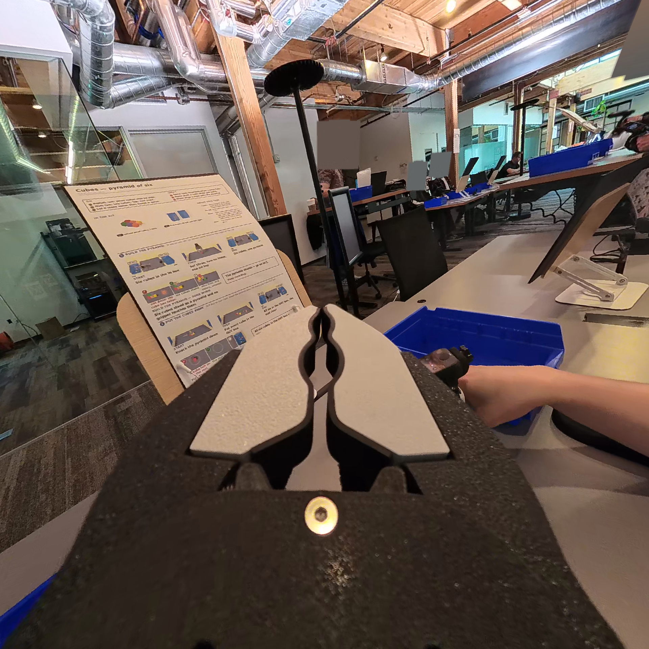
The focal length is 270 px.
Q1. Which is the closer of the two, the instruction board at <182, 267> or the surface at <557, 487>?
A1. The surface at <557, 487>.

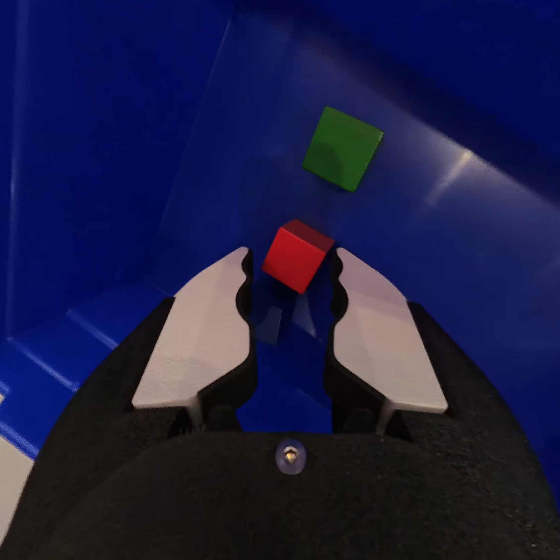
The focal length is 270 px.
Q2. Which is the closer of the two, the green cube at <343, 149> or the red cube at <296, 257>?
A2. The green cube.

